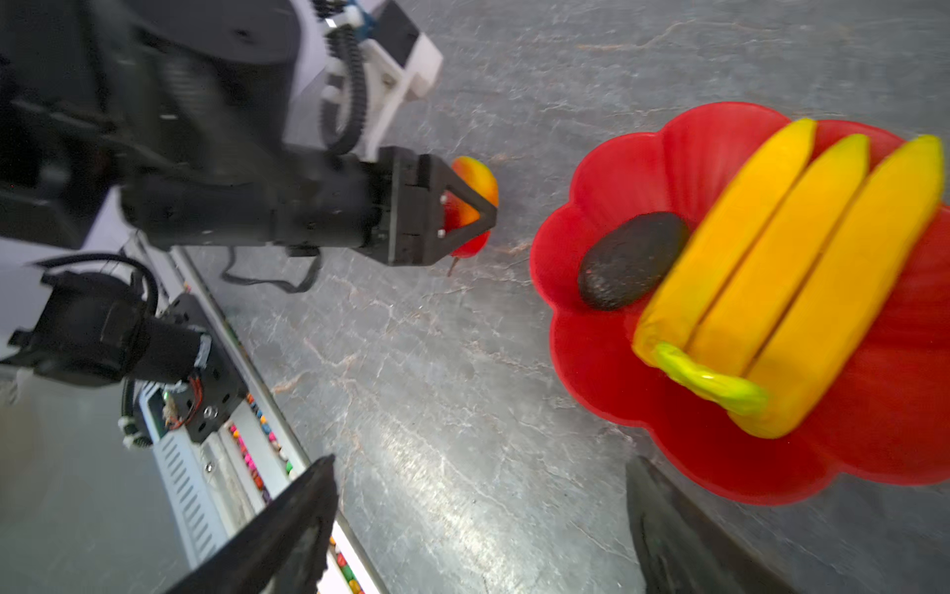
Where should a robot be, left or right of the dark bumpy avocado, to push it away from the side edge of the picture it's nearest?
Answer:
Right
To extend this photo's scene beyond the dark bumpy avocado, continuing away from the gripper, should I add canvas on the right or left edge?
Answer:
Right
